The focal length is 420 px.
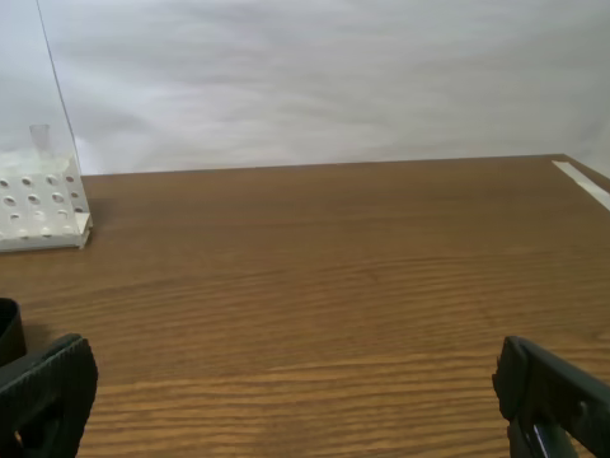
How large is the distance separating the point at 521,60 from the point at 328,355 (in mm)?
556

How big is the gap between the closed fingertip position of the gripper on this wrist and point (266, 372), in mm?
226

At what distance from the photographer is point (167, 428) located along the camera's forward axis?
26.8 cm

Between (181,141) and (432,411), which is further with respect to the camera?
(181,141)

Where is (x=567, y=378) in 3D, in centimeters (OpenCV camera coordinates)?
(4.7, 2.7, 7.6)

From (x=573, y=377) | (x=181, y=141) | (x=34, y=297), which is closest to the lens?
(x=573, y=377)

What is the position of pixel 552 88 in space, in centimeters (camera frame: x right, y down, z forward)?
(38.8, -22.1, 66.3)

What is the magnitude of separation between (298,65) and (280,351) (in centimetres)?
40.6

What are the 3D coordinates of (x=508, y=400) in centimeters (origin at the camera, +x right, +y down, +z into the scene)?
(4.5, 3.8, 9.3)

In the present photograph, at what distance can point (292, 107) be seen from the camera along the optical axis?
0.605 m

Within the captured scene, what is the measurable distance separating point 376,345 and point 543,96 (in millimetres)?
550

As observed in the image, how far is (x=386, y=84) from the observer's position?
2.007 ft

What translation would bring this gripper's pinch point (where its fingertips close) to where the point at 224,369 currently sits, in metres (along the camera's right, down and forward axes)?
(-0.059, 0.074, 0.211)

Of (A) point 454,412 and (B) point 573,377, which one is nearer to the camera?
(B) point 573,377

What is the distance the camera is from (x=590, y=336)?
353 mm

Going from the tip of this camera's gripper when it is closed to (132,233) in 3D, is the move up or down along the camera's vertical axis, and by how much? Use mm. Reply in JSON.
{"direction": "up", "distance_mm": 26}

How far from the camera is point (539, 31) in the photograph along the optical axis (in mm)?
612

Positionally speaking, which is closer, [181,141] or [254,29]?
[254,29]

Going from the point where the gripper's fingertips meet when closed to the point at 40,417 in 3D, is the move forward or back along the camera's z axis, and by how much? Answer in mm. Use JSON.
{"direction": "back", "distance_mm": 20}

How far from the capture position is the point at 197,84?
56.4 cm

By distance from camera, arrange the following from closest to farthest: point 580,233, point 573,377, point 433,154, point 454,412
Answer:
point 573,377 < point 454,412 < point 580,233 < point 433,154

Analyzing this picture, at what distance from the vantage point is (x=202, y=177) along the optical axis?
1.975ft

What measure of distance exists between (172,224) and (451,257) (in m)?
0.318

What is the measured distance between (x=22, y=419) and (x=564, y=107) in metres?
0.808

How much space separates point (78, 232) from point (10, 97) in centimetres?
24.4

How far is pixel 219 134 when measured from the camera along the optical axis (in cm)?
60.5

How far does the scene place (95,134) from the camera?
0.573 metres
